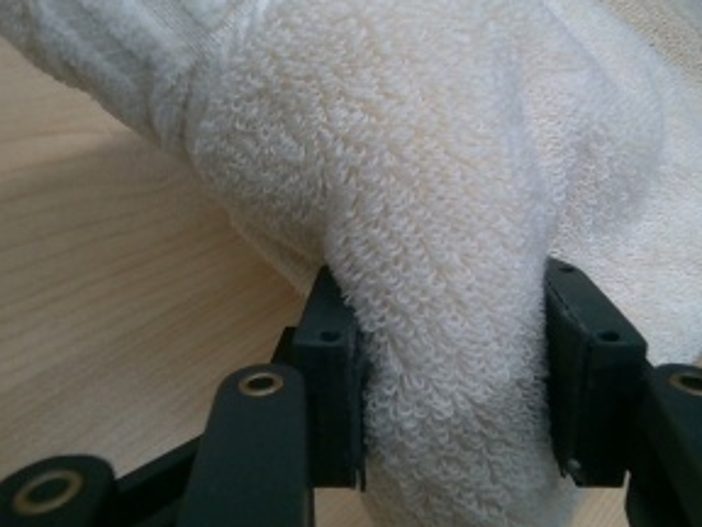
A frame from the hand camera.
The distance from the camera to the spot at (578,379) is seventy-one millimetres.
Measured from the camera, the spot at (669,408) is sixty-one millimetres away.
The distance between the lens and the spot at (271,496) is fifty-one millimetres.
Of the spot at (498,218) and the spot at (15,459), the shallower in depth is the spot at (498,218).
